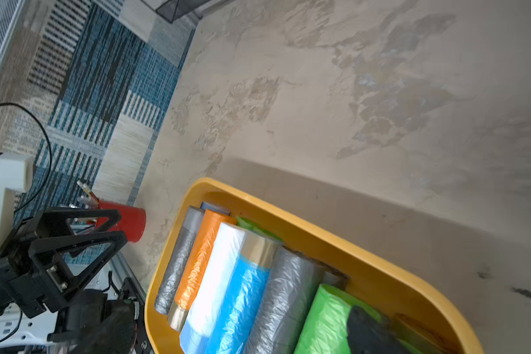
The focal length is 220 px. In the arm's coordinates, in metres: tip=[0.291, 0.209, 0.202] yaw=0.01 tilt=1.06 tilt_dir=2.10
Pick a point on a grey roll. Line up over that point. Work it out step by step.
Grey roll: pixel (188, 231)
Where the gripper would land: (332, 308)
Gap right in the picture ≈ -0.192 m
Gap up in the picture ≈ 0.087 m
Picture right, in the arm's axes = (cos(yaw), sin(yaw)) = (cos(0.01), sin(0.01)) = (1.000, 0.010)
Picture up, in the arm's axes = (-sin(yaw), cos(yaw)) = (-0.010, 1.000)
Move = gap right × picture right + gap up × picture up = -0.192 × (1.000, 0.010) + 0.087 × (-0.010, 1.000) = (-0.193, 0.085) m
Target = tip + move = (0.291, 0.209) + (-0.193, 0.085) = (0.098, 0.294) m
Distance to move = √((-0.193)² + 0.085²) = 0.211 m
Already lined up (within 0.02 m)? 0.211 ≥ 0.02, so no
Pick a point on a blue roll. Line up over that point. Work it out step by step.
Blue roll: pixel (249, 275)
Where the gripper would land: (332, 308)
Gap right in the picture ≈ -0.083 m
Gap up in the picture ≈ 0.026 m
Picture right, in the arm's axes = (cos(yaw), sin(yaw)) = (cos(0.01), sin(0.01)) = (1.000, 0.010)
Picture up, in the arm's axes = (-sin(yaw), cos(yaw)) = (-0.010, 1.000)
Move = gap right × picture right + gap up × picture up = -0.083 × (1.000, 0.010) + 0.026 × (-0.010, 1.000) = (-0.083, 0.025) m
Target = tip + move = (0.291, 0.209) + (-0.083, 0.025) = (0.208, 0.234) m
Distance to move = √((-0.083)² + 0.025²) = 0.087 m
Already lined up (within 0.02 m)? 0.087 ≥ 0.02, so no
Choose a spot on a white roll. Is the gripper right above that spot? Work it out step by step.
White roll: pixel (197, 329)
Where the gripper would land: (332, 308)
Gap right in the picture ≈ -0.161 m
Gap up in the picture ≈ -0.027 m
Picture right, in the arm's axes = (cos(yaw), sin(yaw)) = (cos(0.01), sin(0.01)) = (1.000, 0.010)
Picture up, in the arm's axes = (-sin(yaw), cos(yaw)) = (-0.010, 1.000)
Move = gap right × picture right + gap up × picture up = -0.161 × (1.000, 0.010) + (-0.027) × (-0.010, 1.000) = (-0.161, -0.029) m
Target = tip + move = (0.291, 0.209) + (-0.161, -0.029) = (0.130, 0.180) m
Distance to move = √((-0.161)² + (-0.029)²) = 0.164 m
Lined up (within 0.02 m)? 0.164 ≥ 0.02, so no
